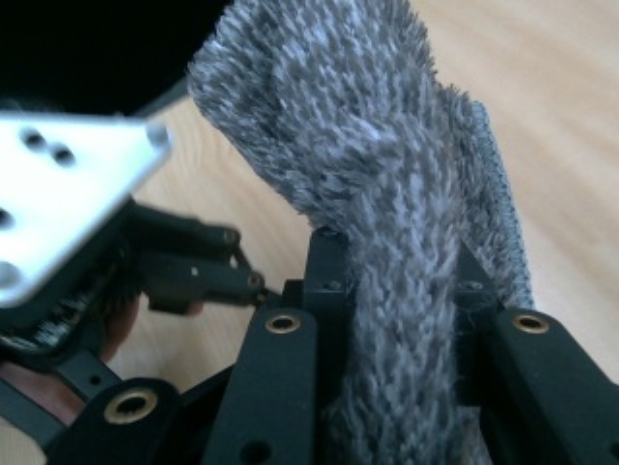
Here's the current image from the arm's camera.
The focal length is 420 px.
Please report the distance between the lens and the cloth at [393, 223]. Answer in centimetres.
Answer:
7.8 cm
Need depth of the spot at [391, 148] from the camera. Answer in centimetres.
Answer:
8.1 cm
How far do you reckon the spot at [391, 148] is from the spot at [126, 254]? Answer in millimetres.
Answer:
112 mm
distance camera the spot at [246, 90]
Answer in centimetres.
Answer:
10.0 cm
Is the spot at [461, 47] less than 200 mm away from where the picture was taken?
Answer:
no
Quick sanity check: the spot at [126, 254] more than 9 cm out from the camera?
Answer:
yes
